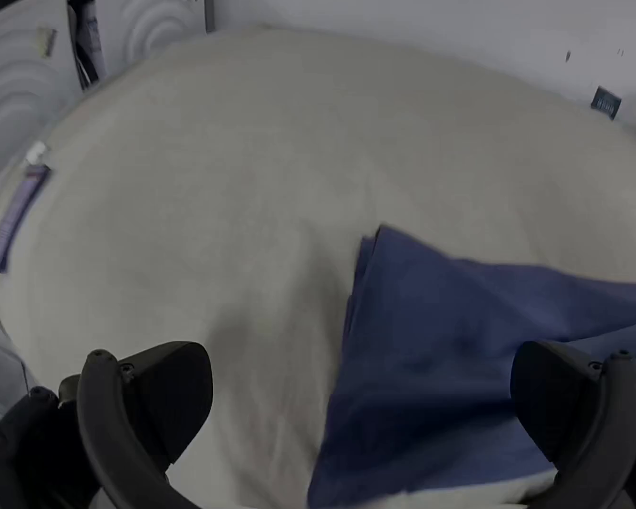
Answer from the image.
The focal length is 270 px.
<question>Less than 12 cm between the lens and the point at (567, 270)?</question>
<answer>Nope</answer>
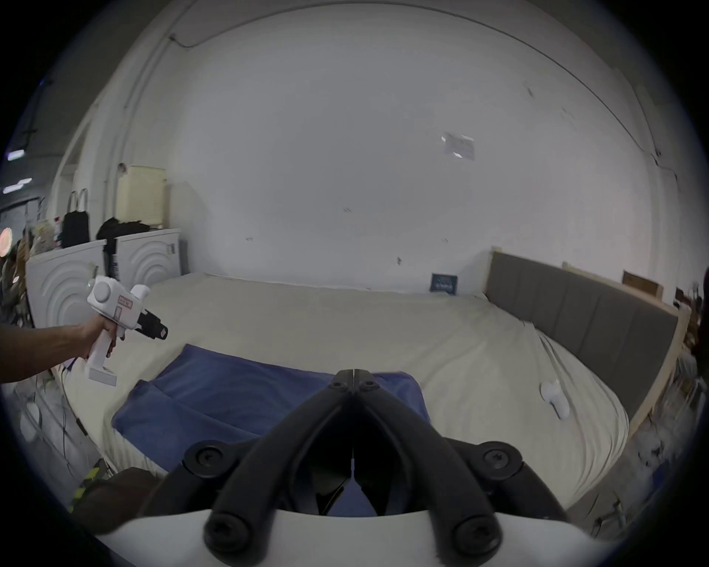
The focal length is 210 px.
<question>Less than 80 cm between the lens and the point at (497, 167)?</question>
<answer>Nope</answer>
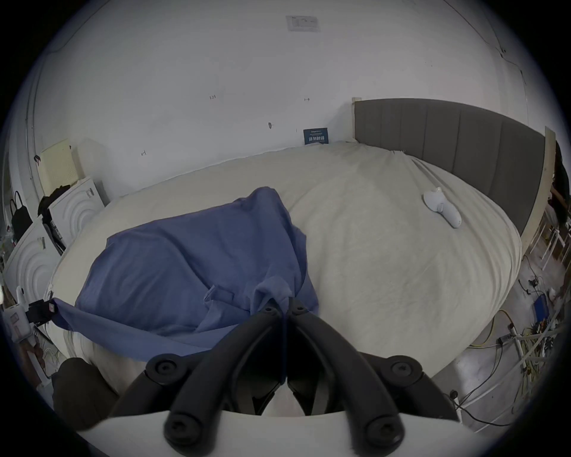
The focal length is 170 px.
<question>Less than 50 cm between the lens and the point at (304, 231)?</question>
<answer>Yep</answer>
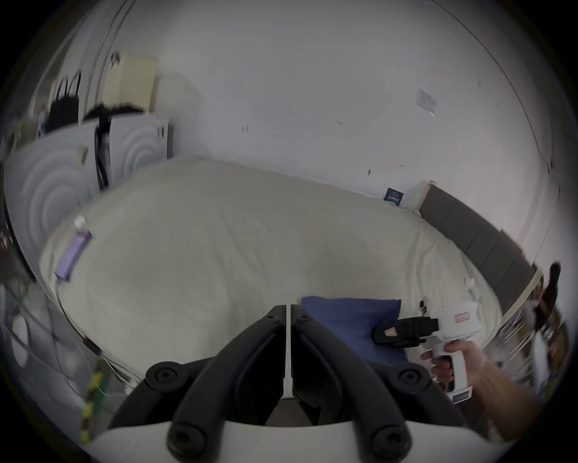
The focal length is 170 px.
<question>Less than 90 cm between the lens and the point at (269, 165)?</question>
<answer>Nope</answer>
